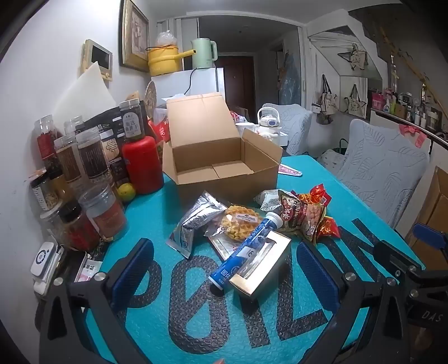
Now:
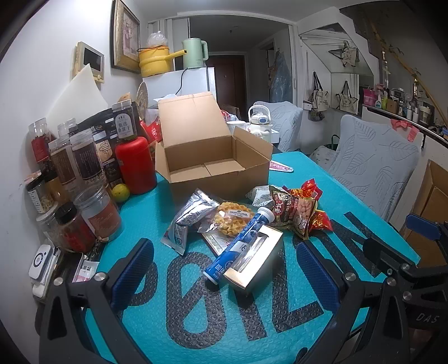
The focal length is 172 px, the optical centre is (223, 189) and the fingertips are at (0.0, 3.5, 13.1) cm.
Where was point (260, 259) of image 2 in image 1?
[267, 266]
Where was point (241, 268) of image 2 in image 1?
[248, 275]
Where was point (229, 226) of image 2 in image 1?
[236, 230]
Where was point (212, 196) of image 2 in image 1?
[220, 200]
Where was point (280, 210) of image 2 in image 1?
[289, 216]
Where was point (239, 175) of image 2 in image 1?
[248, 178]
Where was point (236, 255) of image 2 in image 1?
[242, 261]
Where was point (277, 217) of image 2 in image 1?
[285, 223]
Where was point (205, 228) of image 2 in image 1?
[212, 231]
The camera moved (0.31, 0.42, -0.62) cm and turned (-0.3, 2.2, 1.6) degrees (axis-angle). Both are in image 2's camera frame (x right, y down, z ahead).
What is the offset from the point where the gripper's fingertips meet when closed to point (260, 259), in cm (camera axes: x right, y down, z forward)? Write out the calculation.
Match in image 1: (267, 266)
Lens distortion: small
With the camera's turn undone = (267, 266) rotated by (0.3, -2.2, -1.6) degrees = (262, 263)
Disparity in y = 263 - 259 = 4 px, too small to triangulate
Estimated depth ≈ 21.2 cm
Right of the camera ≈ 4.9 cm
Down from the camera ≈ 9.3 cm
Offset = (right, down, depth) - fingertips = (4.9, 9.3, 21.2) - (0.0, 3.5, 13.1) = (4.9, 5.8, 8.1) cm
Between the fingers? no
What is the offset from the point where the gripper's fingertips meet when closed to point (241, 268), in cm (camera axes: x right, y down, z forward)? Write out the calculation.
Match in image 1: (248, 275)
Lens distortion: too large to triangulate
Estimated depth ≈ 20.7 cm
Right of the camera ≈ 2.4 cm
Down from the camera ≈ 10.3 cm
Offset = (right, down, depth) - fingertips = (2.4, 10.3, 20.7) - (0.0, 3.5, 13.1) = (2.4, 6.8, 7.6) cm
Between the fingers? no
